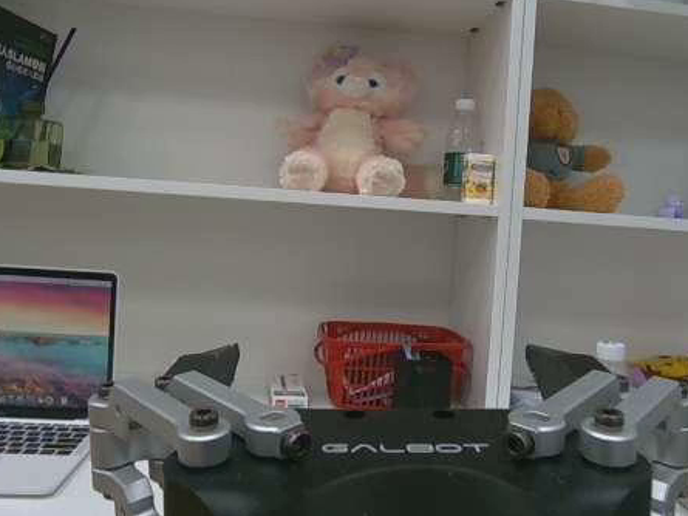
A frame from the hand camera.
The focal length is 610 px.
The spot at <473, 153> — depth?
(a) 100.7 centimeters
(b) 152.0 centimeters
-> a
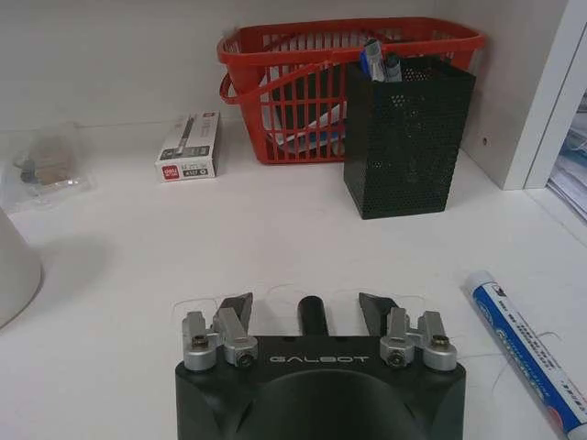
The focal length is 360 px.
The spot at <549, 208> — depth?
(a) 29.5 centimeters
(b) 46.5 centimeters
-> a
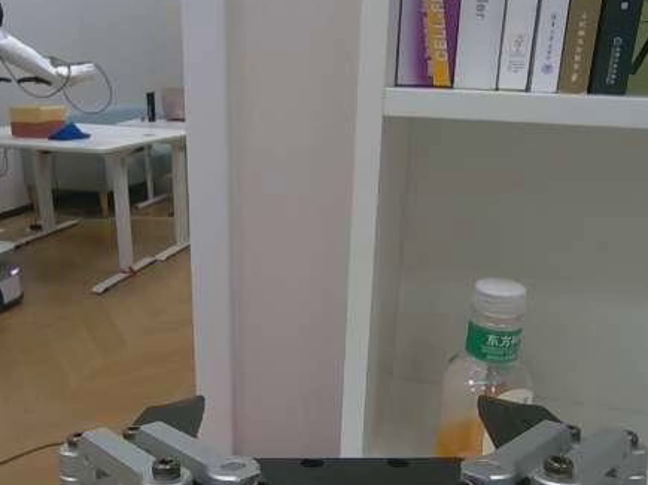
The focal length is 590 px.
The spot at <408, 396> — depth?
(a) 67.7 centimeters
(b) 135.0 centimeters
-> a
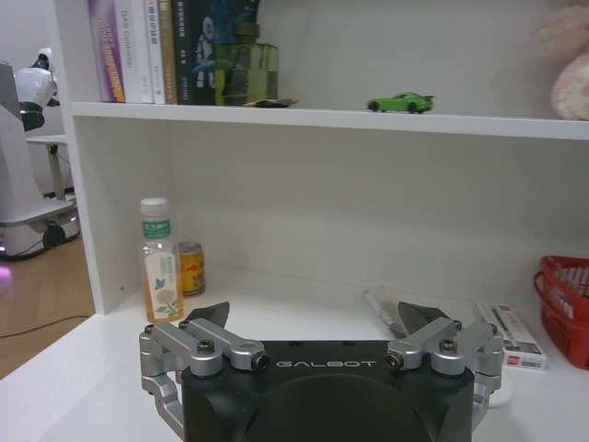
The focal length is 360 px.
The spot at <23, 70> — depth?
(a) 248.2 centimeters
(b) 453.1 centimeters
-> a
